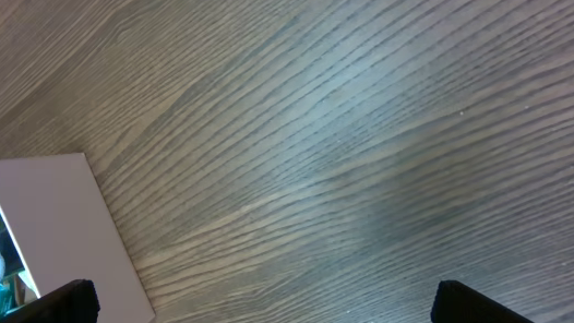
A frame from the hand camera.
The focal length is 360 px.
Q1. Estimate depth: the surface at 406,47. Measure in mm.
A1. 272 millimeters

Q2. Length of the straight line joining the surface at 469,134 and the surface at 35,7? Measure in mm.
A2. 426 millimeters

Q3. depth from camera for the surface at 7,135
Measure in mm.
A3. 375 millimeters

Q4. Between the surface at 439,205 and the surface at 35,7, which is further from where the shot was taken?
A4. the surface at 35,7

